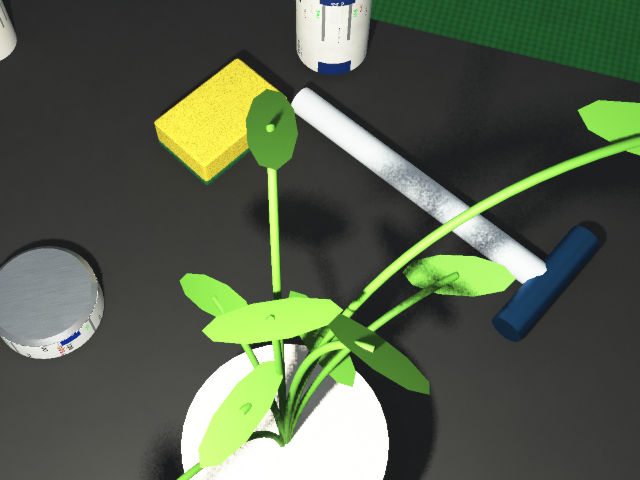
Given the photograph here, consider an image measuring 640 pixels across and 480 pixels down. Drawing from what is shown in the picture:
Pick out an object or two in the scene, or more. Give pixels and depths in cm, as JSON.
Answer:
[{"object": "hammer", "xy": [474, 232], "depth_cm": 75.3}, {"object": "can", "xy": [48, 302], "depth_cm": 70.5}]

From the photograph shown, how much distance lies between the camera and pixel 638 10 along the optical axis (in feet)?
6.753

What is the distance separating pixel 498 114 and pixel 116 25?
369 millimetres

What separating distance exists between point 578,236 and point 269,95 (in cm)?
42.7

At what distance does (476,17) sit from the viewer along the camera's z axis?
2041mm

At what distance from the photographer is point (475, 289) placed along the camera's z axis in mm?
470

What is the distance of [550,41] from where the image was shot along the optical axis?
2.013 metres

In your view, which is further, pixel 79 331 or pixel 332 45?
pixel 332 45

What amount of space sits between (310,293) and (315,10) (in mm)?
238

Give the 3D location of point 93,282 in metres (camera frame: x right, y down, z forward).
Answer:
(-0.176, 0.033, 0.715)

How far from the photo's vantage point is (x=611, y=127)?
355 millimetres

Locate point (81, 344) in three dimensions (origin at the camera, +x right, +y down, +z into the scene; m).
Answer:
(-0.186, 0.082, 0.720)

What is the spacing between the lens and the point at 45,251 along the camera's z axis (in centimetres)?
72.5

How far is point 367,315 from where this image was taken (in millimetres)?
742

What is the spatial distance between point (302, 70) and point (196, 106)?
11.7cm

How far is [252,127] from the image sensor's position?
0.377 meters

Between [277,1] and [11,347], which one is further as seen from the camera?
[277,1]

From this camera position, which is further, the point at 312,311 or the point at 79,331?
the point at 79,331
